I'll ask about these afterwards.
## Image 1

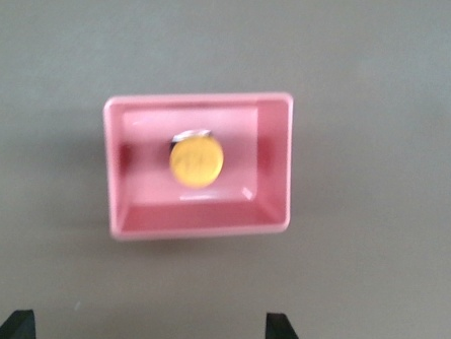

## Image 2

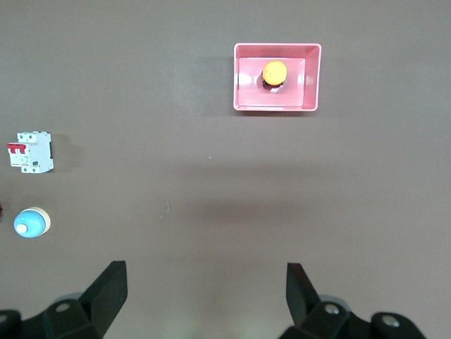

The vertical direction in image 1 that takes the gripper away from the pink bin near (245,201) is down.
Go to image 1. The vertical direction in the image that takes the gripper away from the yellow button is down.
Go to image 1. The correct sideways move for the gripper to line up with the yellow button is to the right.
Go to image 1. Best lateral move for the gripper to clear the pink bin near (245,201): left.
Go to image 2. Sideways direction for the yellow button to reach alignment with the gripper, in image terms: left.
